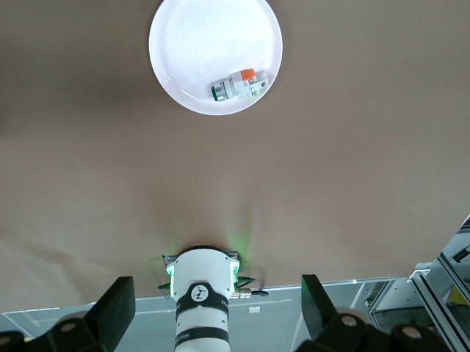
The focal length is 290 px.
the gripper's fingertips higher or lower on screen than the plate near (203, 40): Lower.
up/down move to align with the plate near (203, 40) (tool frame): Up 22.2 centimetres.
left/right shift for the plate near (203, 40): Left 3.4 centimetres.
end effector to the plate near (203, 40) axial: 25.9 centimetres.
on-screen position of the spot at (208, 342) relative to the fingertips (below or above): Below.
